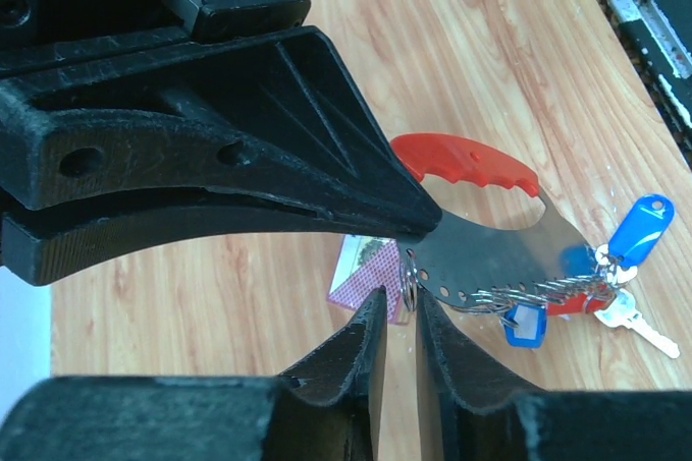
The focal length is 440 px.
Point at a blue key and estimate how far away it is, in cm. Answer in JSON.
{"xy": [644, 224], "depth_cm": 25.3}
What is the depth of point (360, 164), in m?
0.144
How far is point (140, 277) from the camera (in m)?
0.494
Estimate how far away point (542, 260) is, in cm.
19.1
